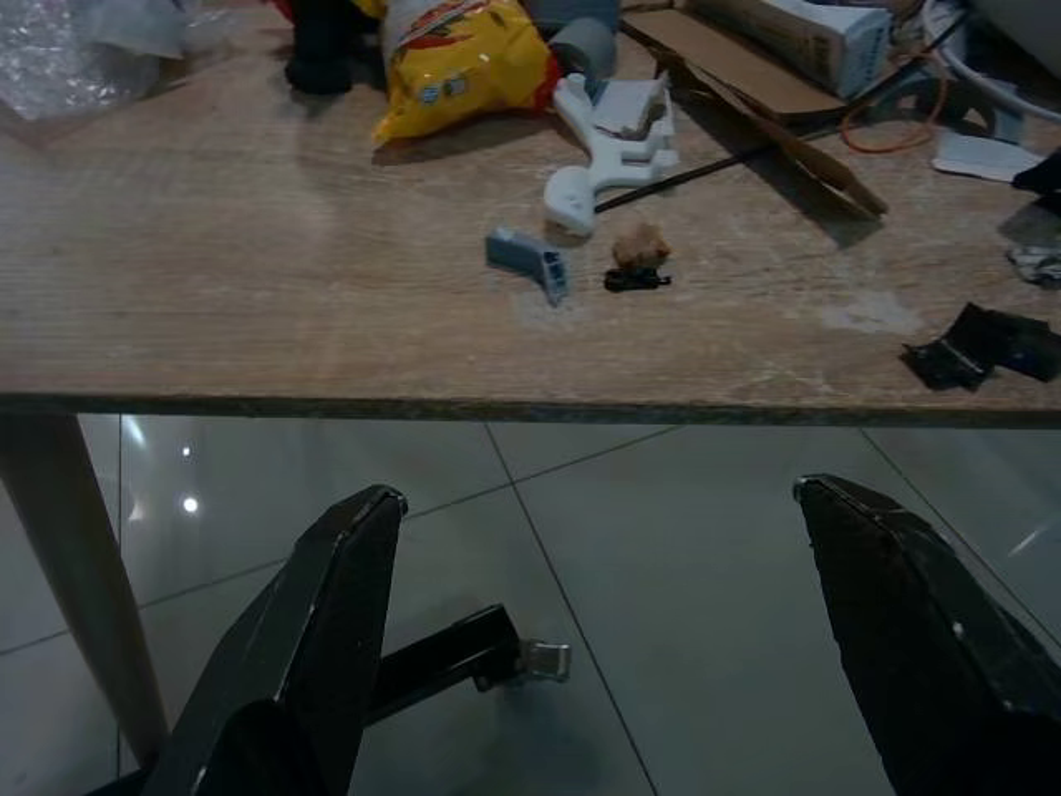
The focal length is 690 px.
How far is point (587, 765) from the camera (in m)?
0.846
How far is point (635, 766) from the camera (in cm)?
84.5
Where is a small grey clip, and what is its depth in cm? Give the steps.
Pixel: (531, 262)
Edges: (487, 234), (568, 286)
Size in pixels = √((568 − 487)² + (286 − 234)²) = 96 px
Actual size ≈ 3.4 cm
Distance from the camera = focal length × actual size ÷ size in pixels = 690 × 3.4 ÷ 96 = 24.4 cm
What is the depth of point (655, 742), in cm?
86.6
